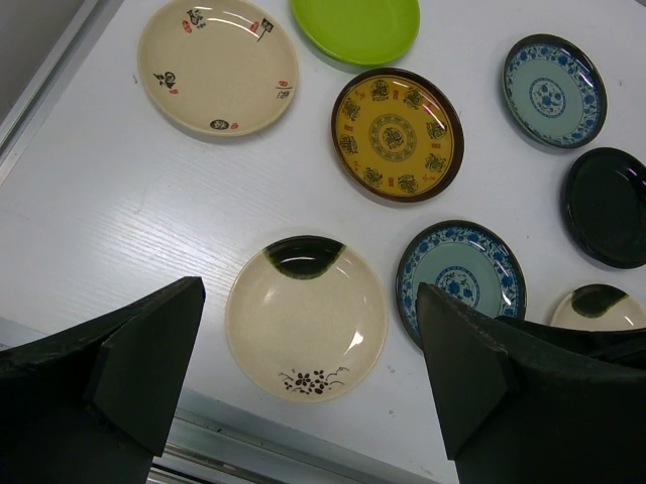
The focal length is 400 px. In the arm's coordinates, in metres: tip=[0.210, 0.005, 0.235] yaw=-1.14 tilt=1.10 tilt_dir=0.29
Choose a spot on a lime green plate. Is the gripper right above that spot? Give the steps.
Lime green plate: at (366, 32)
Going straight down, the gripper lands at: (254, 310)
Gap right in the picture ~ 0.111 m
Gap up in the picture ~ 0.307 m
Picture right, in the arm's axes = (cos(yaw), sin(yaw)) = (cos(-1.14), sin(-1.14)) = (0.418, -0.909)
Picture up, in the arm's axes = (-sin(yaw), cos(yaw)) = (0.909, 0.418)
Move = gap right * picture right + gap up * picture up = 0.111 * (0.418, -0.909) + 0.307 * (0.909, 0.418) = (0.325, 0.027) m
Goal = tip + move = (0.210, 0.005) + (0.325, 0.027) = (0.535, 0.032) m
Length of the move = sqrt(0.325**2 + 0.027**2) = 0.326 m
Lined up (within 0.02 m)? 0.326 >= 0.02, so no
